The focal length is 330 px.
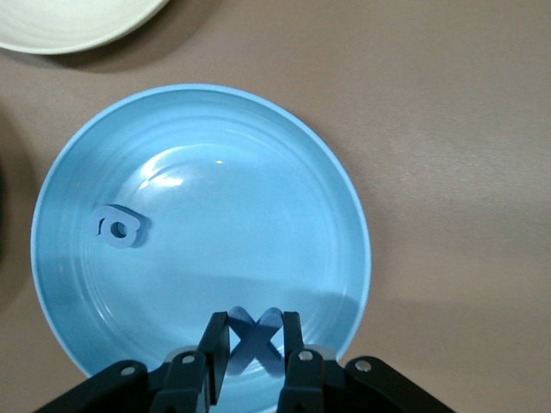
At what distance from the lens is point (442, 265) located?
206 mm

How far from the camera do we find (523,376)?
0.209m

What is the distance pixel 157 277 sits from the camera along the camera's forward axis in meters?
0.217

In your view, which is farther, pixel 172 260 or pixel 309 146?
pixel 172 260

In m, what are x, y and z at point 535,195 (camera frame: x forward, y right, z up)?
(0.198, 0.154, 0.007)

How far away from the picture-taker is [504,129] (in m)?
0.195

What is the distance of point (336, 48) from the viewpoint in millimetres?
199

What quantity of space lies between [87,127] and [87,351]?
139 mm

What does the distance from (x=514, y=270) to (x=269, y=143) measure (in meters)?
0.169

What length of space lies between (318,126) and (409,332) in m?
0.143

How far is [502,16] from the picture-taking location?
190 mm

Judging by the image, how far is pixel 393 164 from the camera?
20.3 cm

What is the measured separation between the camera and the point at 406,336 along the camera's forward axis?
8.37 inches

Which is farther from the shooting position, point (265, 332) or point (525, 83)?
point (525, 83)

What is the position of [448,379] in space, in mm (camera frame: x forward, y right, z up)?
(213, 110, -111)

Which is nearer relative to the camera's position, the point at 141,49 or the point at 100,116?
the point at 100,116

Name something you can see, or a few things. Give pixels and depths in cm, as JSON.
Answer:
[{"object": "blue plate", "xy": [259, 164], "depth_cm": 20.3}]

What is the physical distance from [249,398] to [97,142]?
0.180 m
